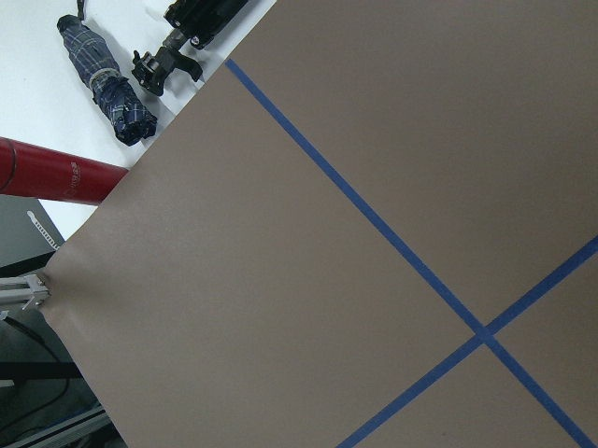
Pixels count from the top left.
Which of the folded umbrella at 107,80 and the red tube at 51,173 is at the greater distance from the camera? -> the folded umbrella
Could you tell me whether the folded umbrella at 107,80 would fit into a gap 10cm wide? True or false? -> true
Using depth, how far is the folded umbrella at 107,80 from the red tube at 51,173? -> 17.9cm
